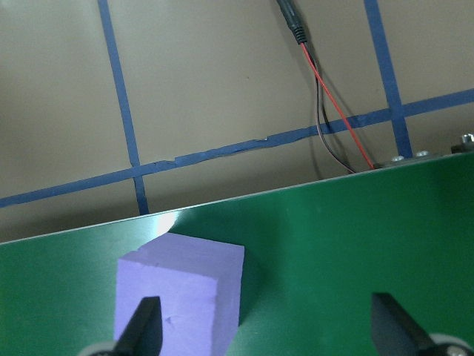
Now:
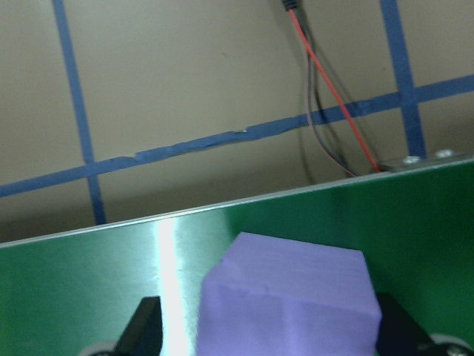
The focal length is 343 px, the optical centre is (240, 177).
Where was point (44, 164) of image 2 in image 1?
[96, 167]
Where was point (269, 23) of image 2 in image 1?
[286, 53]
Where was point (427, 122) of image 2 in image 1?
[412, 131]
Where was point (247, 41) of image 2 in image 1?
[268, 67]
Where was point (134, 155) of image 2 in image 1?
[173, 159]
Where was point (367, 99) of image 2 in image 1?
[364, 114]
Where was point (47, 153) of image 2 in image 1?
[99, 158]
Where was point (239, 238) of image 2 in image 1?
moved
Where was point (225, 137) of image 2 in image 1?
[249, 144]
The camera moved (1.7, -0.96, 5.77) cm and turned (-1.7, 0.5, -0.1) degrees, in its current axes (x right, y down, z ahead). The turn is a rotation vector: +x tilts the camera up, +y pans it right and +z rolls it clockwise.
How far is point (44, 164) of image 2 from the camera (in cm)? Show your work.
In image 1: (96, 167)
Lens distortion: small
Corrected for the turn = (96, 167) rotated by (1.7, -0.5, 0.1) degrees = (92, 156)
Disparity in x = 92 − 44 = 48 px
Pixels from centre = 92 − 240 = -148 px
Depth = (focal length × move right − pixels from centre × move ahead) ÷ disparity = (343 × 1.7 − (-148) × 5.77) ÷ 48 = (583.1 − (-853.96)) ÷ 48 = 1437.06 ÷ 48 = 29.9 cm
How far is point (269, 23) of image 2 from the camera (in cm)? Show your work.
In image 1: (286, 53)
Lens distortion: small
Corrected for the turn = (286, 53) rotated by (1.7, -0.5, 0.1) degrees = (284, 42)
Disparity in y = 42 − 23 = 19 px
Pixels from centre = 42 − 177 = -135 px
Depth = (focal length × move down − pixels from centre × move ahead) ÷ disparity = (343 × (-0.96) − (-135) × 5.77) ÷ 19 = (-329.28 − (-778.95)) ÷ 19 = 449.67 ÷ 19 = 23.7 cm
